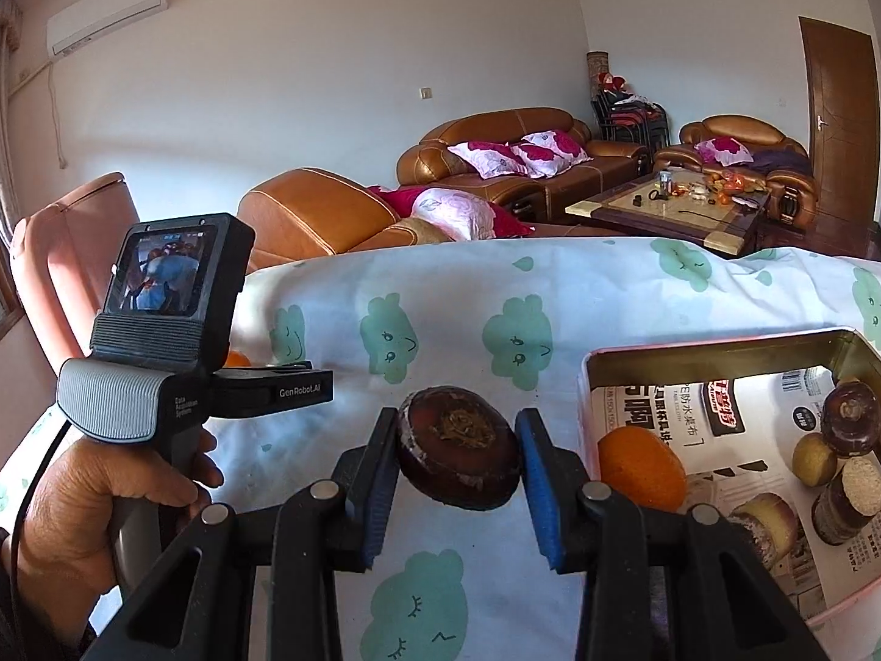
To slide the orange seen at (640, 465) toward the dark brown fruit seen at (457, 445), which way do I push it, right or left, from the camera's view?
Answer:
left
If the orange seen at (640, 465) should be pushed toward the dark brown fruit seen at (457, 445), do the fingers go on its left or right side in the camera image?
Answer:
right
